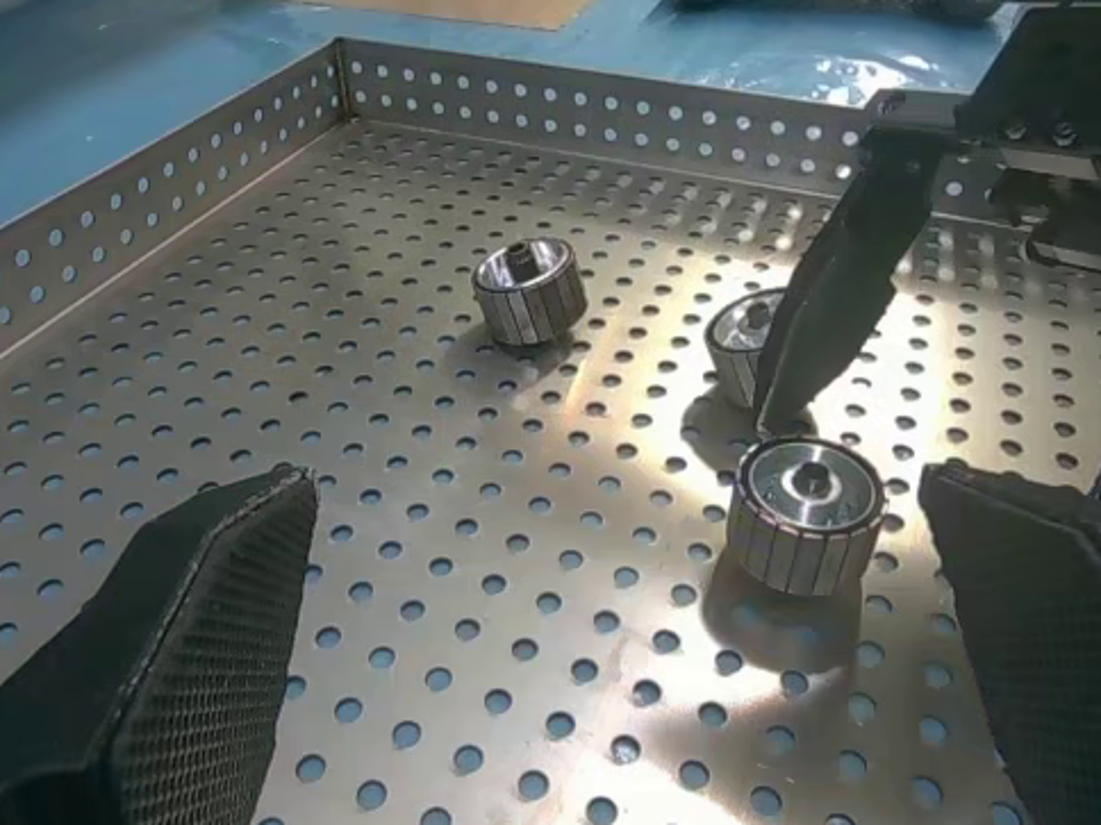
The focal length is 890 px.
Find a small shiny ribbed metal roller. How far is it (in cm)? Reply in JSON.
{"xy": [806, 510], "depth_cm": 20.7}
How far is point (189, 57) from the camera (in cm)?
53.6
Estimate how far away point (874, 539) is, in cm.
21.1
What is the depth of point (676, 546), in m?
0.231
